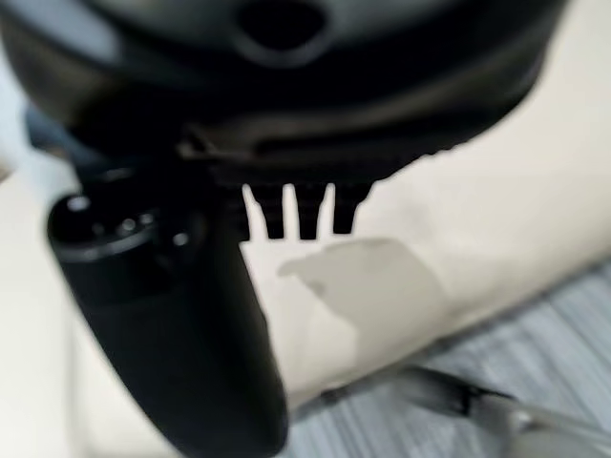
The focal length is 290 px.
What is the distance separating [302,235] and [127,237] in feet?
0.29

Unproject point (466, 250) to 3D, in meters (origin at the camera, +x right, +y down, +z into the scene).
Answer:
(0.109, 0.008, 0.195)

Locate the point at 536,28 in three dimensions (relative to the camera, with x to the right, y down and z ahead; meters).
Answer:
(0.038, -0.034, 0.046)

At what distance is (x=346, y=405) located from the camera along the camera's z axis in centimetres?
58.0

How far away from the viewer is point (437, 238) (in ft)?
0.65

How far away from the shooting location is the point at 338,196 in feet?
0.40

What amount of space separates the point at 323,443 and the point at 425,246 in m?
0.55

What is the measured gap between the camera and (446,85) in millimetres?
49

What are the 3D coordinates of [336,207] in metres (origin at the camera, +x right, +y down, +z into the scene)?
(0.014, -0.014, 0.129)

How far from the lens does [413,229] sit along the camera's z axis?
7.95 inches

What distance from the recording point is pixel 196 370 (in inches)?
3.13

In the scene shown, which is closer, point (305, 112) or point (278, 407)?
point (305, 112)

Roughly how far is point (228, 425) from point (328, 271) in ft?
0.44

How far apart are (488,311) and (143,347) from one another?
240 mm

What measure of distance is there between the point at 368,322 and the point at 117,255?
0.18 meters

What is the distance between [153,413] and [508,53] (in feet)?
0.40

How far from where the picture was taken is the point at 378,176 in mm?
73

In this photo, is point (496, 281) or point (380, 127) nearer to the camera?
point (380, 127)

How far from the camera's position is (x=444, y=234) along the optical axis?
0.646 feet

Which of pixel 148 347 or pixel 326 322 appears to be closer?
pixel 148 347

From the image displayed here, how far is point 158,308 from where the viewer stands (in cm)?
6.8

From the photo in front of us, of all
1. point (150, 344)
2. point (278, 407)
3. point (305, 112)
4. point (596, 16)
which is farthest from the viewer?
point (596, 16)

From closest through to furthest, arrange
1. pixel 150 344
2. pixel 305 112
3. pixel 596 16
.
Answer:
pixel 305 112 < pixel 150 344 < pixel 596 16
